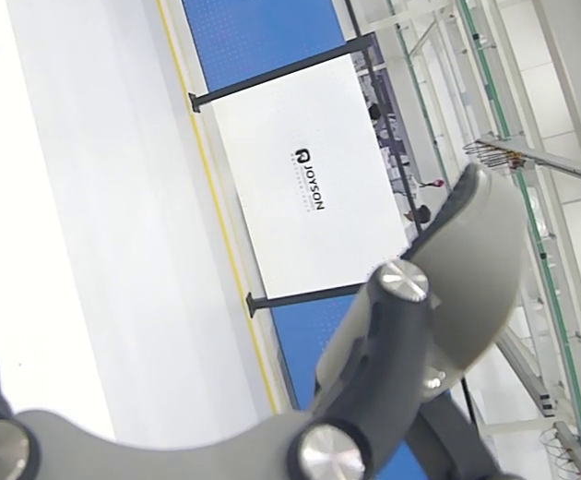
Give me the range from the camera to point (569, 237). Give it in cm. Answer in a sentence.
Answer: Seen from the camera, point (569, 237) lies at a depth of 470 cm.
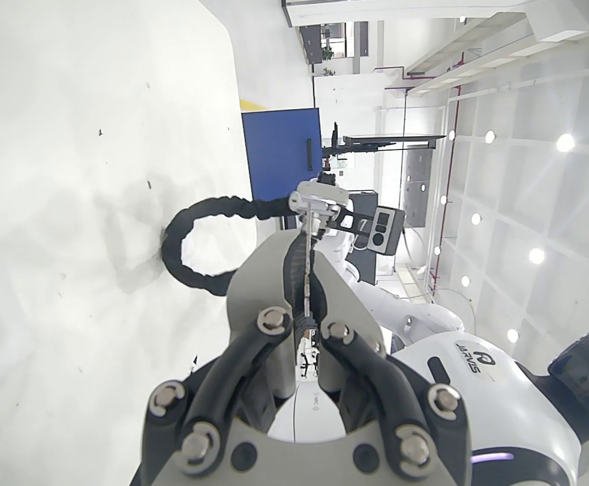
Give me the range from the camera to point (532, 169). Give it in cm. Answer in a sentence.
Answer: Seen from the camera, point (532, 169) lies at a depth of 427 cm.
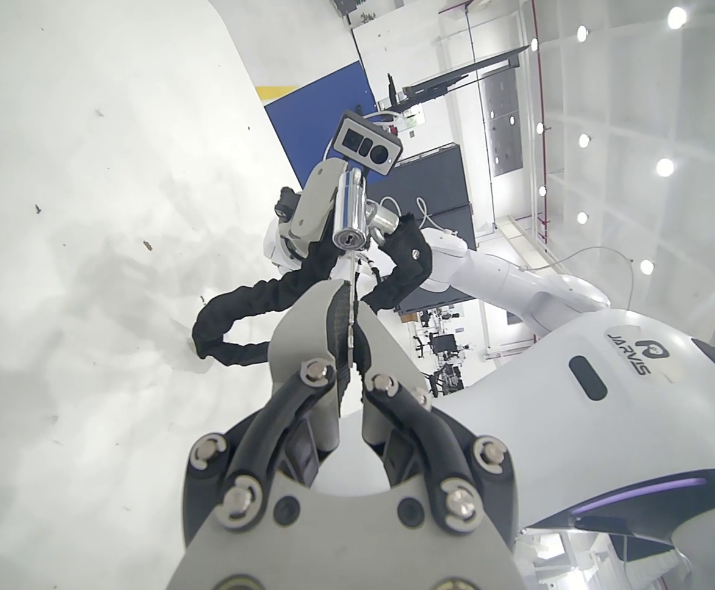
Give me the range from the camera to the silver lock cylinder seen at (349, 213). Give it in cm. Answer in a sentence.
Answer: Seen from the camera, the silver lock cylinder seen at (349, 213) lies at a depth of 16 cm.
